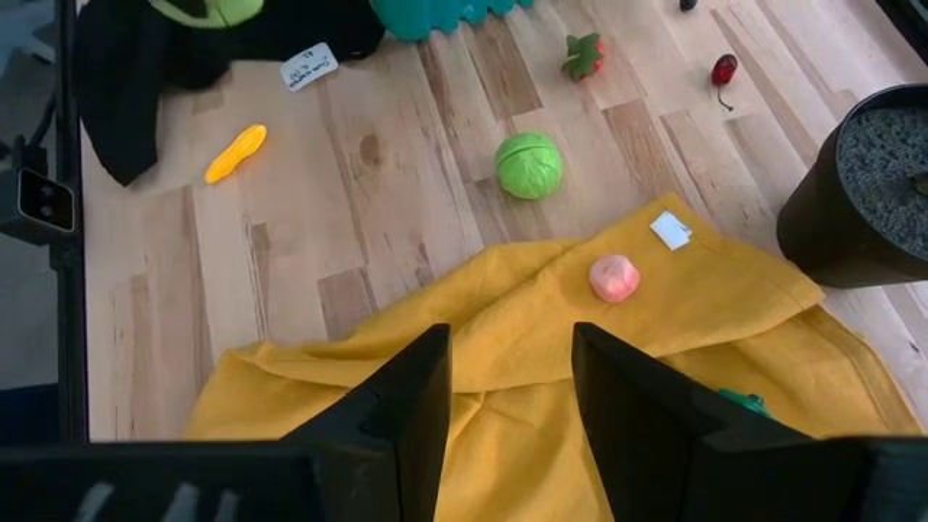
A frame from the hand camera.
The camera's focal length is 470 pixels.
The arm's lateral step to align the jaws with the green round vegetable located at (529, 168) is 1.2 inches to the right.
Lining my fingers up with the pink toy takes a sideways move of 3.3 inches to the right.
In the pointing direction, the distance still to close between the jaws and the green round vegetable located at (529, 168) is 9.9 inches.
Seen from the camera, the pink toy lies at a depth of 12.4 inches.
